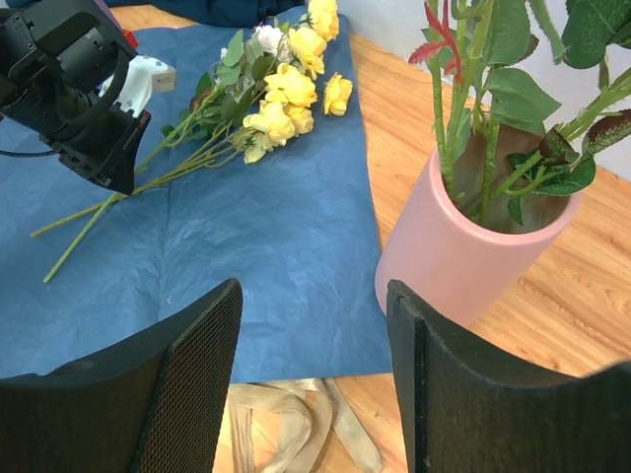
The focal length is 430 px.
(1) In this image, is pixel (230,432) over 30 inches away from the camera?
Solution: nope
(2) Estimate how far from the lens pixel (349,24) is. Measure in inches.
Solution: roughly 25.0 inches
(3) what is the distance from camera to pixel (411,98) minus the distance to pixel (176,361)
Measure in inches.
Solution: roughly 20.0 inches
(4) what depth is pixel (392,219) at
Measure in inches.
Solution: roughly 20.9 inches
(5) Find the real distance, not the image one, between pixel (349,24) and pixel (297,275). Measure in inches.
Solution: roughly 15.7 inches
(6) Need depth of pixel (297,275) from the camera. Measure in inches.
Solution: roughly 19.7 inches
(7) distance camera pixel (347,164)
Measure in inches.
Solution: roughly 22.1 inches
